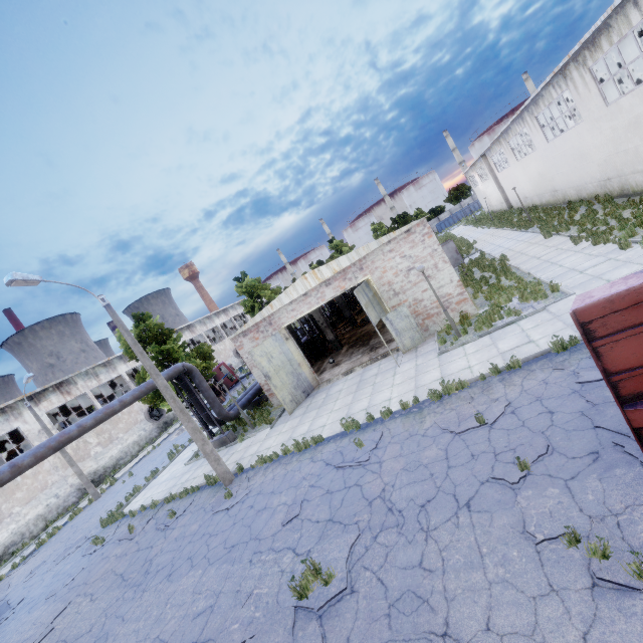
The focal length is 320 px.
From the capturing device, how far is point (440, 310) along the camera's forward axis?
1535 centimetres

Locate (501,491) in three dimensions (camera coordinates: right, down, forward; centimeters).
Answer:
(331, 312, 590)

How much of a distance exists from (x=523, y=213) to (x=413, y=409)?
3268 cm

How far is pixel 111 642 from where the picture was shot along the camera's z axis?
8266mm

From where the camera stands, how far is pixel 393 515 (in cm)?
682

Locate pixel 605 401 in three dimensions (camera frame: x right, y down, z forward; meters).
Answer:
(5.63, 1.58, 6.38)

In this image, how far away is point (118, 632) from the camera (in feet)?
27.8

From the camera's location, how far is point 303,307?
17312 mm

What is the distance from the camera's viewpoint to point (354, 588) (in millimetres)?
5812

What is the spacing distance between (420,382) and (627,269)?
7.73 metres

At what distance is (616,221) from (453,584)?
58.7ft

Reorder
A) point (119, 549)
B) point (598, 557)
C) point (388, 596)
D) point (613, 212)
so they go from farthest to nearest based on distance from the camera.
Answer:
1. point (613, 212)
2. point (119, 549)
3. point (388, 596)
4. point (598, 557)

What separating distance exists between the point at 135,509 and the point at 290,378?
10448 mm

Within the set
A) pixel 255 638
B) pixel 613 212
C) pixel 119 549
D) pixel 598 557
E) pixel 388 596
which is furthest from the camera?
pixel 613 212

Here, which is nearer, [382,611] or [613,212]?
[382,611]

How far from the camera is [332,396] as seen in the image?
15750mm

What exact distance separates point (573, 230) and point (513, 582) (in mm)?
19935

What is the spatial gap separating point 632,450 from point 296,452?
9.69 m

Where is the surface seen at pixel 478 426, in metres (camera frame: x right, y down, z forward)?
(3.78, 2.53, 7.73)

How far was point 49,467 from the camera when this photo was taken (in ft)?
86.6

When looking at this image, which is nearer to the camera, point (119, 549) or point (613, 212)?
point (119, 549)

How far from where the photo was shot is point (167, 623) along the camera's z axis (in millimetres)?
7730

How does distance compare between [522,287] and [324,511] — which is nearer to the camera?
[324,511]
